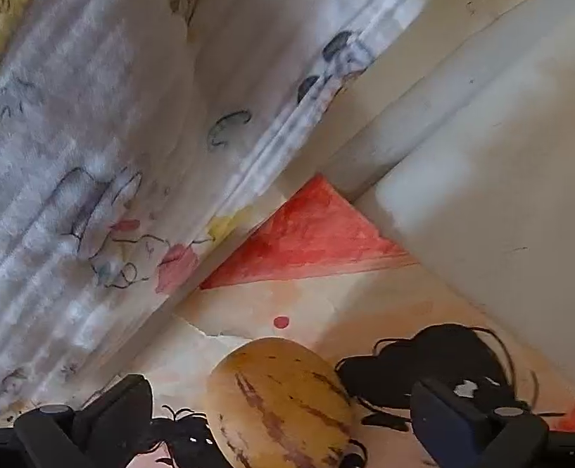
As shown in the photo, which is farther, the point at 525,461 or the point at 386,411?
the point at 386,411

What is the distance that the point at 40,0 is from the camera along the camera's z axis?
0.124 m

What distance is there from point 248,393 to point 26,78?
116mm

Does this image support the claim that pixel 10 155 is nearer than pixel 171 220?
Yes

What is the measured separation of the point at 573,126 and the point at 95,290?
0.703 feet

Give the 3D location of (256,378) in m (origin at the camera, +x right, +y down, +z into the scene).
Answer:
(-0.010, 0.045, 0.159)

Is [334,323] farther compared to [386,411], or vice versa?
[334,323]

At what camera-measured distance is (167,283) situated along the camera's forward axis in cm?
21.0

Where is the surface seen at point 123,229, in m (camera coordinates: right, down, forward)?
(-0.057, -0.002, 0.178)

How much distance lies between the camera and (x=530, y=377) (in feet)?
0.520

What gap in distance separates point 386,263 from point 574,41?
0.163 meters

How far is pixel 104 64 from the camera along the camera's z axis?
0.143 m

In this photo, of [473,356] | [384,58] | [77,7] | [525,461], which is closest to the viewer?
[525,461]

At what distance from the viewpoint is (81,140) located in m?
0.151

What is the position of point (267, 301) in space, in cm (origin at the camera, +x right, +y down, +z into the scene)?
(-0.9, 3.1, 23.8)

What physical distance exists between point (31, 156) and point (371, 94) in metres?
0.151

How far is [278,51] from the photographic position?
0.187 m

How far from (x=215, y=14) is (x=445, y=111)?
5.33 inches

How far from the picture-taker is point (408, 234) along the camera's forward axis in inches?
8.92

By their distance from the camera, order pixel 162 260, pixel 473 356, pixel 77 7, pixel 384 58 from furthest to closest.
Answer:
pixel 384 58, pixel 162 260, pixel 473 356, pixel 77 7

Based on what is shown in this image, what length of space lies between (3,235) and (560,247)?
198 millimetres

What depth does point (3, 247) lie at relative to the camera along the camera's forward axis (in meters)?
0.154

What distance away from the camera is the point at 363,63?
0.195 metres
